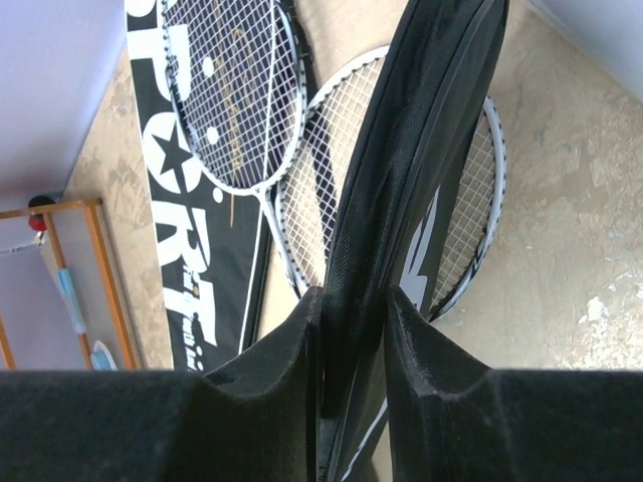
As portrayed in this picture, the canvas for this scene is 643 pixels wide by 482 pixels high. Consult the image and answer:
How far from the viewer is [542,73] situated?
25.8 centimetres

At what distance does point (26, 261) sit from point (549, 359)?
0.95 metres

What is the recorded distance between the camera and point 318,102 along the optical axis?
36.7cm

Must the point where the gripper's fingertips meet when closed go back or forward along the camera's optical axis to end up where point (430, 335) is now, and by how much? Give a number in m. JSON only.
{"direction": "back", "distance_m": 0.054}

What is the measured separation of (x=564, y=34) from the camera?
22.4 centimetres

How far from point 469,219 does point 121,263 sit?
0.57m

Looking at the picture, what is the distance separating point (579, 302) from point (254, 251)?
1.008ft

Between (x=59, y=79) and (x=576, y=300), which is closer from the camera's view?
(x=576, y=300)

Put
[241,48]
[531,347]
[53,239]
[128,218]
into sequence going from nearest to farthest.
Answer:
[531,347] < [241,48] < [128,218] < [53,239]

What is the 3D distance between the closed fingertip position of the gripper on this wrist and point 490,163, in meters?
0.19

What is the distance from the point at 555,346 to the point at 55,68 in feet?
2.02

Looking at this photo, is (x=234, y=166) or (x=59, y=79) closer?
(x=234, y=166)

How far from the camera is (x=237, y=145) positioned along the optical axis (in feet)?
1.45

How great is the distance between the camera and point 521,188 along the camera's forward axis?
0.28m

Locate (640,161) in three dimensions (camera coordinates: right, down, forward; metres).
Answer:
(0.184, -0.046, 0.234)

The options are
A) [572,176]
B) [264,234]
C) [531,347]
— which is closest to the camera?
[572,176]

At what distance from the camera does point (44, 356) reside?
0.84 metres

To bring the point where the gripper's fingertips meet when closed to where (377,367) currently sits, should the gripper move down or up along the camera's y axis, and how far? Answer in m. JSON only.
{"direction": "down", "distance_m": 0.022}

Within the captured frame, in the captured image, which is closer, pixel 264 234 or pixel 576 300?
pixel 576 300

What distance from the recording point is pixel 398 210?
0.386 feet

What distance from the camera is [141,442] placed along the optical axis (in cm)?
3.2

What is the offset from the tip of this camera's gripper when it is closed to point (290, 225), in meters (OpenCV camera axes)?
(-0.041, -0.033, 0.277)

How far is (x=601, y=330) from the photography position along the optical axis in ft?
0.88

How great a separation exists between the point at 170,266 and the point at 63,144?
11.31 inches

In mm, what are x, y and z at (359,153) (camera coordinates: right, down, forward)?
(10, -23, 116)

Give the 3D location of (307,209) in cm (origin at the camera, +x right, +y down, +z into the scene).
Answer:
(-1.2, -2.9, 40.8)

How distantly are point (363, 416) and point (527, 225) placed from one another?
0.20m
